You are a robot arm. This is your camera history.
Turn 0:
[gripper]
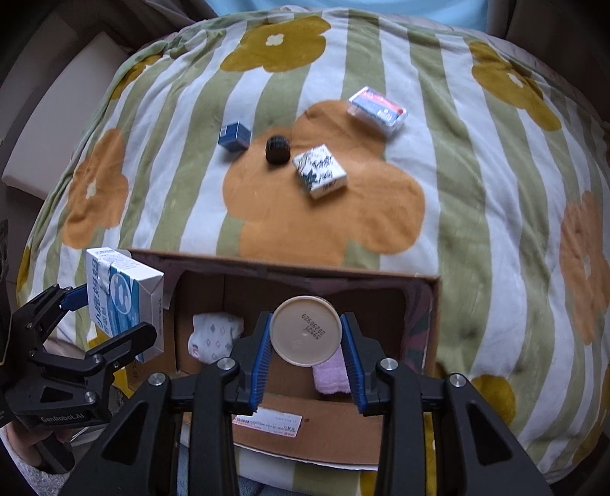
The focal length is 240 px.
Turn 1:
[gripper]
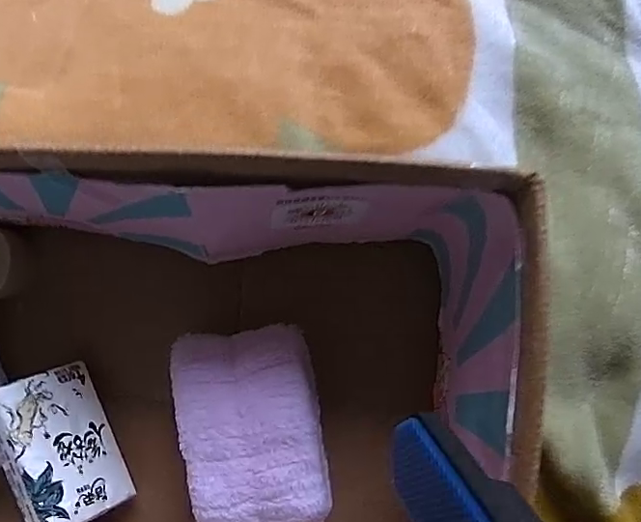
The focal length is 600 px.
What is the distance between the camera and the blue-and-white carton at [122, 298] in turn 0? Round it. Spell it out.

Six inches.

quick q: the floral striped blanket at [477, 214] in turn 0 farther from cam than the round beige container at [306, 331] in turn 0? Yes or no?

Yes.

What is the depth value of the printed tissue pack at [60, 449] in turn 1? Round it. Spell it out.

Seven inches.

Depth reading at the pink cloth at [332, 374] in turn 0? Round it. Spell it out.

Eight inches.

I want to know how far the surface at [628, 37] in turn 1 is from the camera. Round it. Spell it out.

Ten inches.

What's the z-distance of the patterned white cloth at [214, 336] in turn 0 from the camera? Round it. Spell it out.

Nine inches.

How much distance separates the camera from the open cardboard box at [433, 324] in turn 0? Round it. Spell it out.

Five inches.

